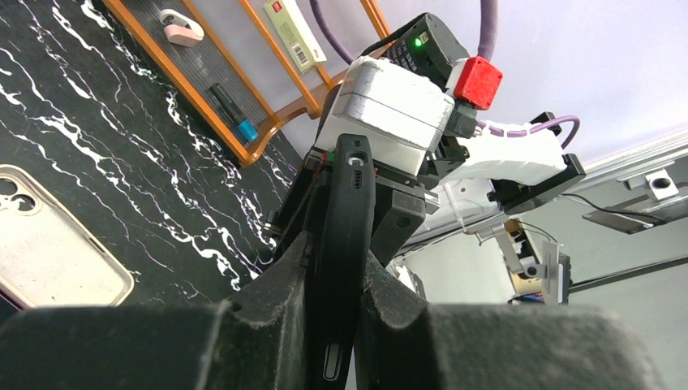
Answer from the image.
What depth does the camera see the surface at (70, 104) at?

Its depth is about 0.367 m.

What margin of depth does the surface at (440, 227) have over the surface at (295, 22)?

0.295 m, approximately.

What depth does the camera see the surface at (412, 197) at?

0.183 m.

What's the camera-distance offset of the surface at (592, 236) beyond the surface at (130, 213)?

About 2.399 m.

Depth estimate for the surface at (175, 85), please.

Looks like 0.498 m.

